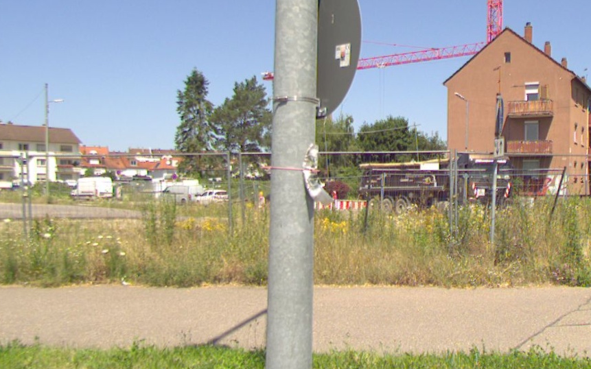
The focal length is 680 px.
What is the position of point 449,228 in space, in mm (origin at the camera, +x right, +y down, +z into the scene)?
(2538, 682, 10943)

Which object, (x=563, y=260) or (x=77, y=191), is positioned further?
(x=77, y=191)

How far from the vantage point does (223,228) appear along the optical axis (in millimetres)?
11255

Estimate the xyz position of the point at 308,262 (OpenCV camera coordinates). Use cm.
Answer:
(22, 111, 1013)

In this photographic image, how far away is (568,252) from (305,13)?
8421 millimetres

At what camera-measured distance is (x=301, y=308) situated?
8152 mm

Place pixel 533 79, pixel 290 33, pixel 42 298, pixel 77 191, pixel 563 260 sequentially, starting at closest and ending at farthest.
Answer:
pixel 290 33
pixel 42 298
pixel 563 260
pixel 533 79
pixel 77 191

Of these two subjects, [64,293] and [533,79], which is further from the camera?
[533,79]

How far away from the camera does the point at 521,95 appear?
48947mm

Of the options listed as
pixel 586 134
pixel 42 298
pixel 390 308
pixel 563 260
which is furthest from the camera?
pixel 586 134

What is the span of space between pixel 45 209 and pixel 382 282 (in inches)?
274

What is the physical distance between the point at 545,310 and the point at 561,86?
43461mm

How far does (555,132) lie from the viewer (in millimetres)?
47612

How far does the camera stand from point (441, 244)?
11.0m

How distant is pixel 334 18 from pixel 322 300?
6351mm

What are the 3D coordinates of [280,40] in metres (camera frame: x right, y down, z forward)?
(-0.05, -0.55, 2.75)

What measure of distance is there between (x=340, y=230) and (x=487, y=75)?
140 ft

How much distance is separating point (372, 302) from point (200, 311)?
2.08m

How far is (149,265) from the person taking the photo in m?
10.2

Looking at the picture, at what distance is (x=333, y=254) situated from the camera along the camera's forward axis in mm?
10107

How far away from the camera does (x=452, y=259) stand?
1014cm

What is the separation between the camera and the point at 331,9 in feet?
8.78

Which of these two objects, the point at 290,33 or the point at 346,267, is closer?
the point at 290,33
